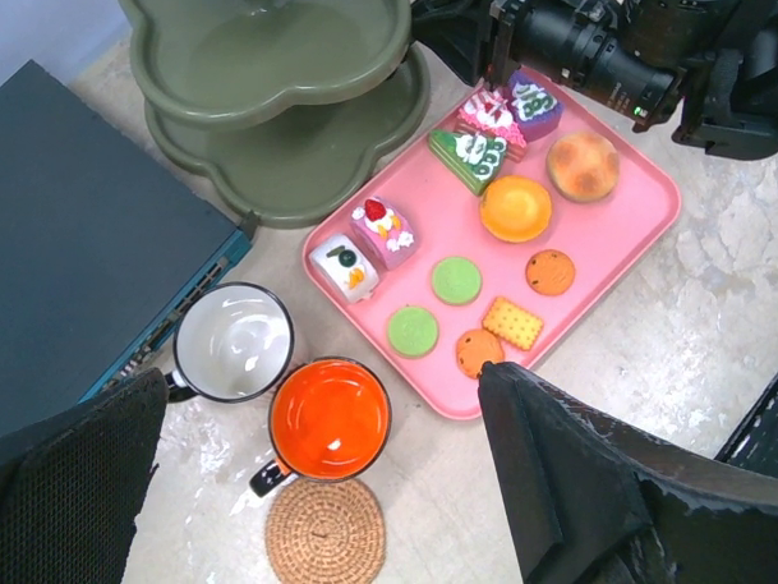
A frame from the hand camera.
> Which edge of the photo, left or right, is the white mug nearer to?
left
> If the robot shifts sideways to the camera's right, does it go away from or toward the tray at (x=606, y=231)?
toward
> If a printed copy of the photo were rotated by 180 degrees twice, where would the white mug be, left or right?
left
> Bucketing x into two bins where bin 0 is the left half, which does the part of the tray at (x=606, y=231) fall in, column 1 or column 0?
column 1
